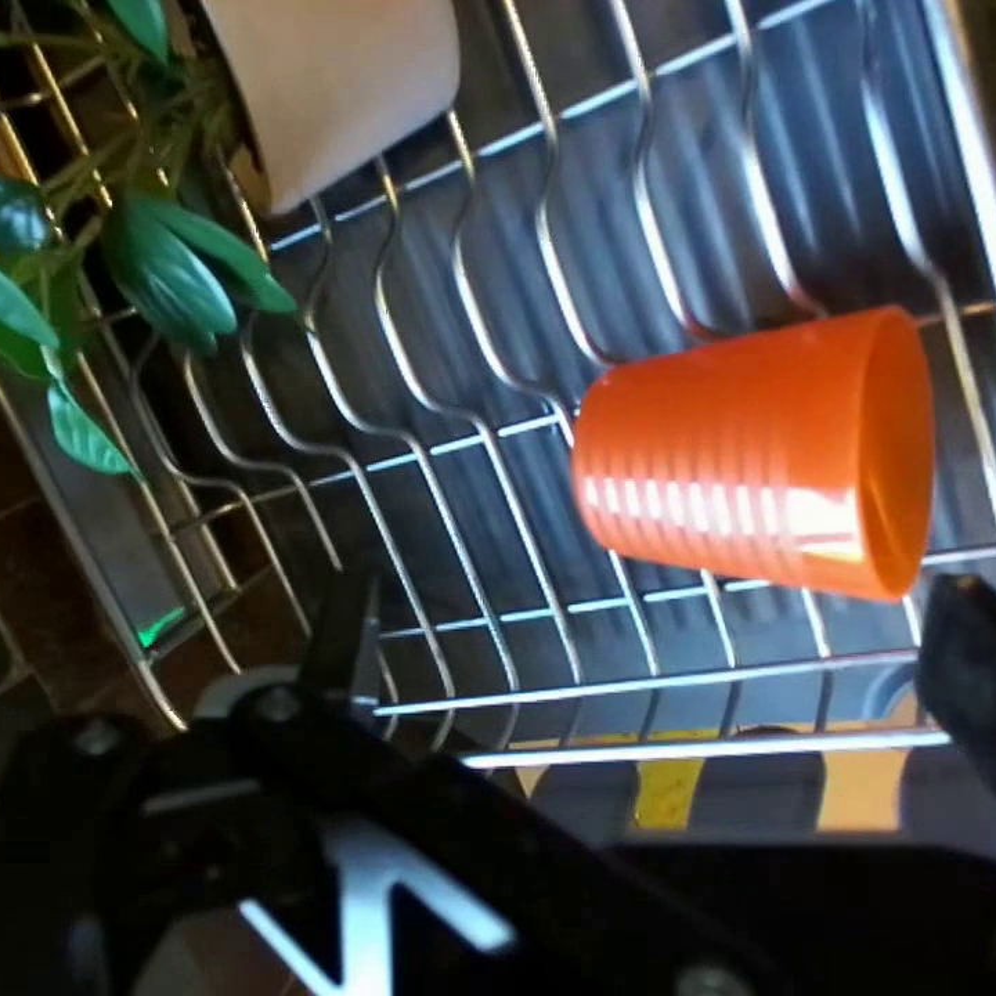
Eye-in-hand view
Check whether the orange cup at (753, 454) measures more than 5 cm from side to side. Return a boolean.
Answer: true
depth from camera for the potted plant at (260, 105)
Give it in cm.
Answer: around 25.6 cm
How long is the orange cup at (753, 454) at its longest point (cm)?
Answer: around 9.6 cm
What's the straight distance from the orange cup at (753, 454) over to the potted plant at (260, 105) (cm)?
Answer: around 15.1 cm
